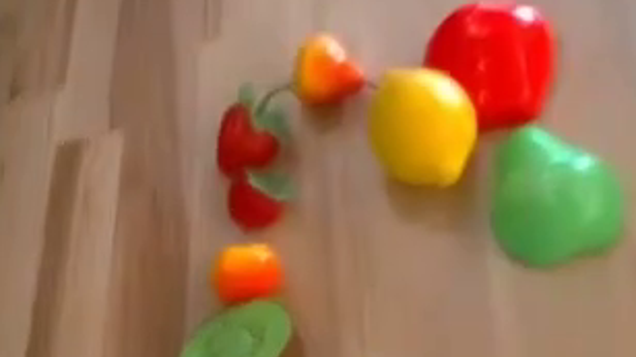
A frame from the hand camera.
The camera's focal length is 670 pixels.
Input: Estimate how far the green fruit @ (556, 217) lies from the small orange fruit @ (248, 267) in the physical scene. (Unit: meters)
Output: Best guess: 0.121 metres.
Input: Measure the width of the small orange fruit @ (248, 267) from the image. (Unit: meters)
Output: 0.028 metres
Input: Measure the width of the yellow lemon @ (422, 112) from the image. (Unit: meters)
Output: Just about 0.043 metres.
